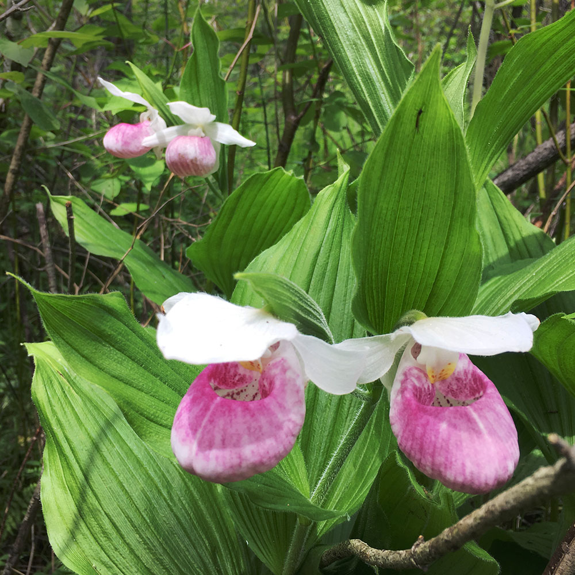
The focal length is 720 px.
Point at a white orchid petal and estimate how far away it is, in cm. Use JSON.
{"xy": [216, 330], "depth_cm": 23.6}
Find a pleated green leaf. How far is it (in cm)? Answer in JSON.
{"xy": [417, 214], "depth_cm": 24.3}
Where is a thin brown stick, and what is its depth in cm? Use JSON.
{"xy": [71, 249], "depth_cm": 39.4}
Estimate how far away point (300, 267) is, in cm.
34.6
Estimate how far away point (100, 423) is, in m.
0.332
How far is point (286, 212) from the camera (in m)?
0.459
